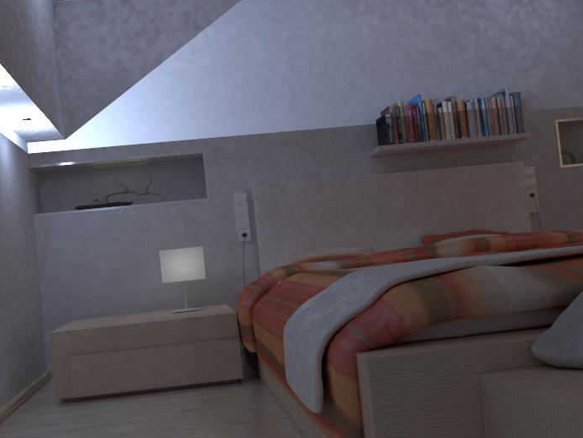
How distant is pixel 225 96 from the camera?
4.48 m

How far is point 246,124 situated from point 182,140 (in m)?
0.39

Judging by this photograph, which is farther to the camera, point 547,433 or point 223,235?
point 223,235

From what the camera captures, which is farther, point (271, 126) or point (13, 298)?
point (271, 126)

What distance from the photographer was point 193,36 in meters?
4.47

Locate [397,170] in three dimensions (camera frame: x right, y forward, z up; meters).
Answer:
(0.64, 4.61, 0.29)

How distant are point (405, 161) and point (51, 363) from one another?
7.92 ft

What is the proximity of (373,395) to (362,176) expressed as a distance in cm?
311

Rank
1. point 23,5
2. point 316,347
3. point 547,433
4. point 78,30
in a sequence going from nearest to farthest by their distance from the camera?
1. point 547,433
2. point 316,347
3. point 23,5
4. point 78,30

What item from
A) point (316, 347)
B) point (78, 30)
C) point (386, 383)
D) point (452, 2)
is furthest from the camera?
point (452, 2)

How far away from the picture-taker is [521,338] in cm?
150

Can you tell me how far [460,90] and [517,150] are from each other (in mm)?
510

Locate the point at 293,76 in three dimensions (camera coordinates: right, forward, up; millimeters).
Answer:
(11, 4549, 858)

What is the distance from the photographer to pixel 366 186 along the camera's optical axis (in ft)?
14.7

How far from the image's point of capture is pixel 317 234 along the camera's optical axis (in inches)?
173

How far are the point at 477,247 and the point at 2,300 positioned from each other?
7.10ft

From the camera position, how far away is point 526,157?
4739 mm

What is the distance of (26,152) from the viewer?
4.23m

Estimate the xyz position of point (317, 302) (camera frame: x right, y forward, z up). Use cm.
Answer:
(7, 199, -22)

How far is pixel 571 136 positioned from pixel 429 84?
114 cm

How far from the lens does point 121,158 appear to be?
4360mm

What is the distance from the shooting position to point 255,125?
177 inches
